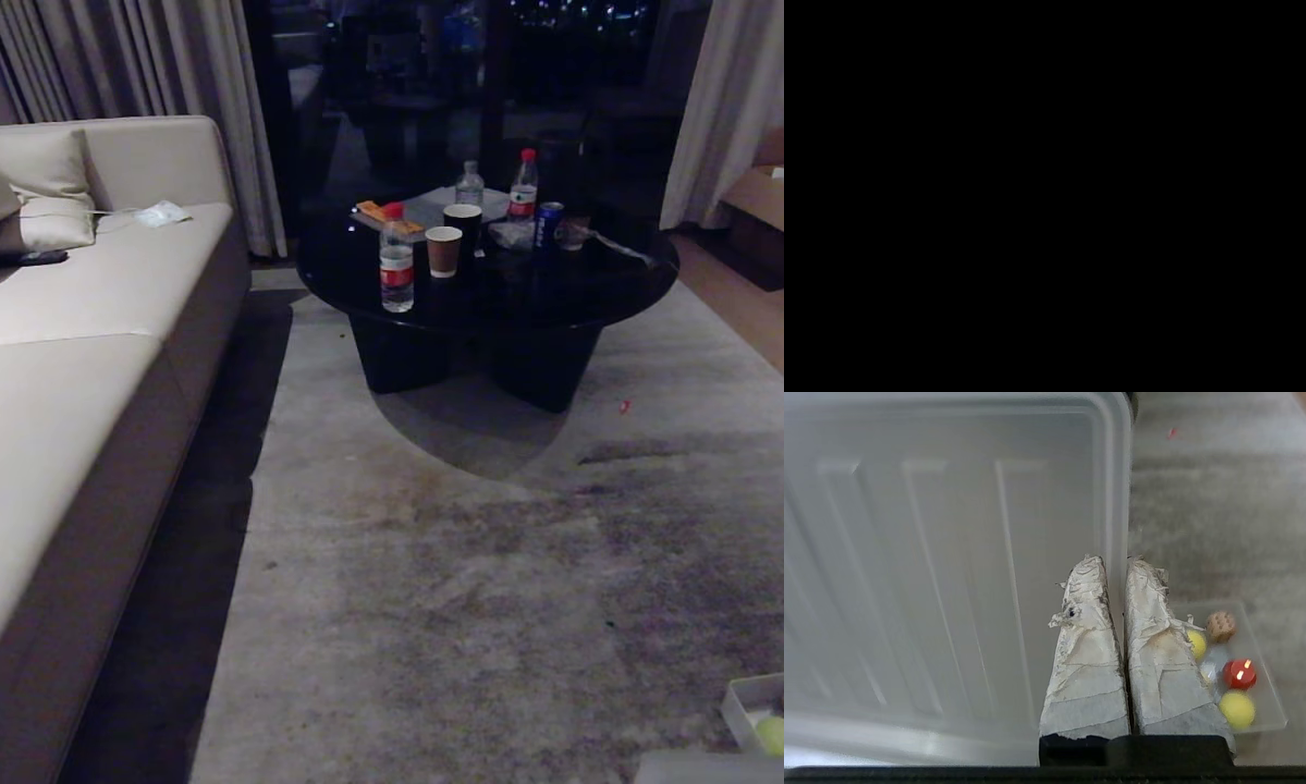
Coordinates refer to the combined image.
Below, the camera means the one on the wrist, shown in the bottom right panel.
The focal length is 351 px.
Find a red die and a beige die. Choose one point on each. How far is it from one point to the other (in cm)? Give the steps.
Red die: pixel (1239, 673), depth ≈ 68.6 cm
Beige die: pixel (1221, 625), depth ≈ 74.2 cm
Difference across the image ≈ 9.0 cm
Depth difference = 74.2 - 68.6 = 5.6 cm
Distance = √(difference across the image² + depth difference²) = √(9.0² + 5.6²) = 10.6 cm
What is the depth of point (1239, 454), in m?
1.15
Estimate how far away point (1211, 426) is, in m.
1.25
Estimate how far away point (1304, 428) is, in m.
1.23
